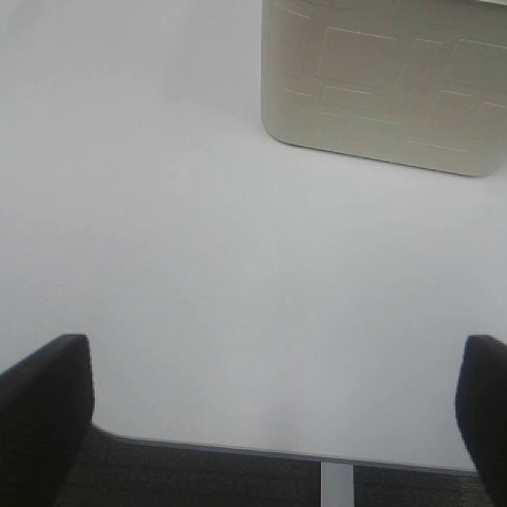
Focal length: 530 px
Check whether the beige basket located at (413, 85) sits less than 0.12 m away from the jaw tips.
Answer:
No.
